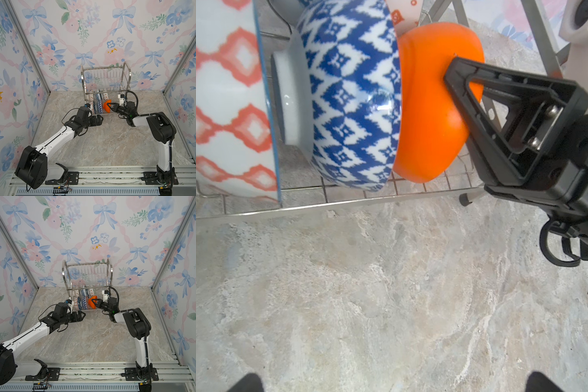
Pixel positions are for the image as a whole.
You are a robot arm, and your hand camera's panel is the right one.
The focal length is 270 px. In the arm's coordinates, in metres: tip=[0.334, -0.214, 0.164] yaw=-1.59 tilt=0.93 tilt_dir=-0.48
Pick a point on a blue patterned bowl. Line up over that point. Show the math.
Blue patterned bowl: at (352, 92)
Spot straight below the gripper: (301, 353)
Offset right in the picture ≈ -0.018 m, ignoring height (the point only appears right of the landing spot because of the viewpoint)
Offset up in the picture ≈ 0.122 m
Picture right, in the arm's axes = (cos(yaw), sin(yaw)) = (cos(-1.59), sin(-1.59)) = (-0.019, -1.000)
Picture up, in the arm's axes = (-sin(yaw), cos(yaw)) = (1.000, -0.019)
Move = offset right × picture right + offset up × picture up = -0.018 × (-0.019, -1.000) + 0.122 × (1.000, -0.019) = (0.122, 0.016) m
New position = tip + move = (0.334, -0.214) + (0.122, 0.016) = (0.456, -0.198) m
Length of the move = √(0.122² + 0.016²) = 0.123 m
Lined up before moving (within 0.02 m)? 0.123 ≥ 0.02, so no
